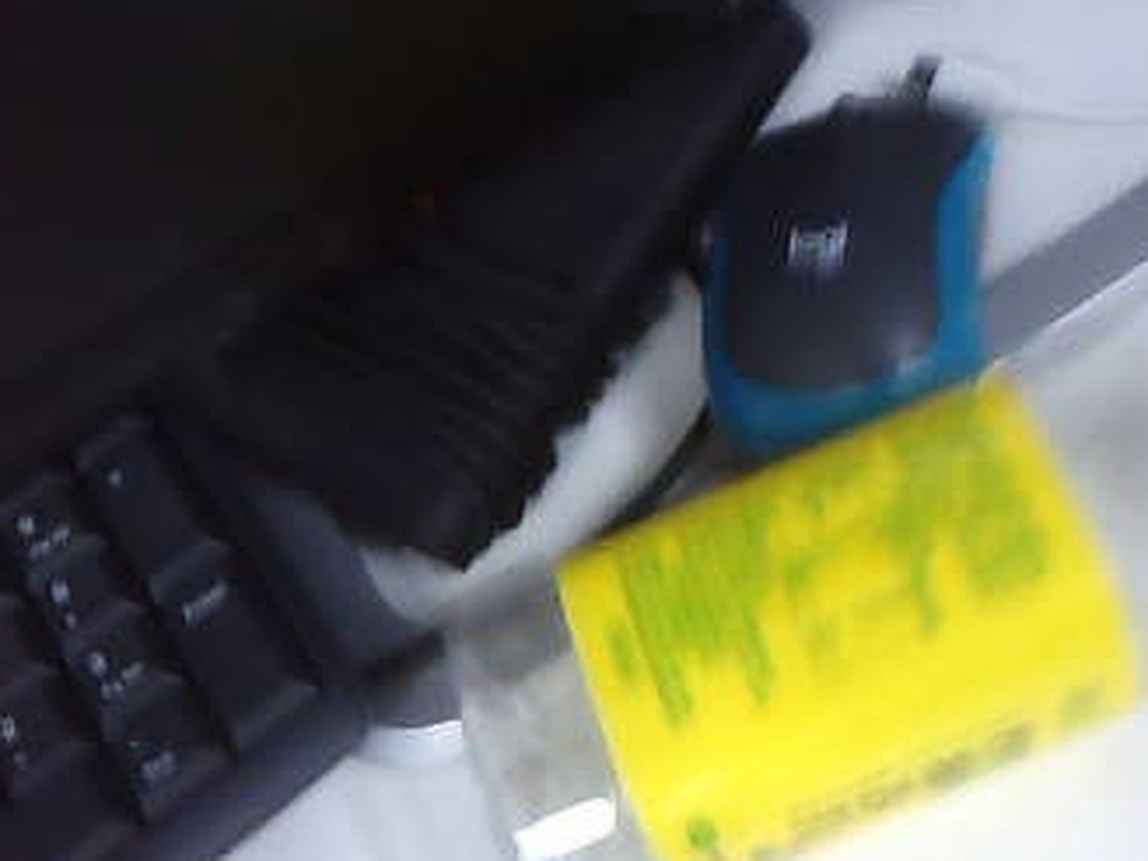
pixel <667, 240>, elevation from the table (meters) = 0.015
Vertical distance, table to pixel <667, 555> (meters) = 0.056
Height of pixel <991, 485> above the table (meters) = 0.058
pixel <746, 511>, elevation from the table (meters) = 0.055
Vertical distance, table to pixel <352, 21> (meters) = 0.124
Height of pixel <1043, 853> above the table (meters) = 0.000
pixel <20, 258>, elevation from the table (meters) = 0.117
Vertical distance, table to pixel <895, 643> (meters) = 0.056
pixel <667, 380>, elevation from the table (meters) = 0.000
